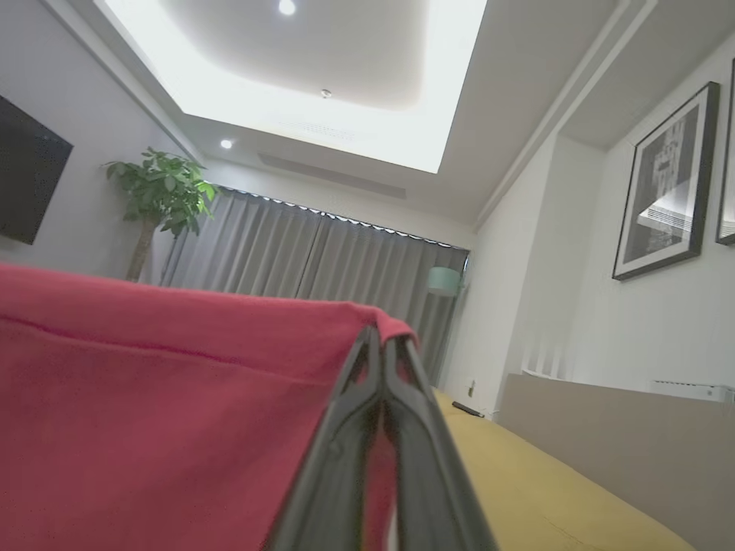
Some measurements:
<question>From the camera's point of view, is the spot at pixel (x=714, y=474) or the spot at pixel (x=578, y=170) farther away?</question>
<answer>I think the spot at pixel (x=578, y=170).</answer>
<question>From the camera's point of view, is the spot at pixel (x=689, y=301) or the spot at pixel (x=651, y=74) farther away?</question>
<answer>I think the spot at pixel (x=651, y=74).</answer>
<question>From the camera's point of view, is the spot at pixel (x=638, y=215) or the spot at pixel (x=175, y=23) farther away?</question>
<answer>I think the spot at pixel (x=175, y=23).</answer>
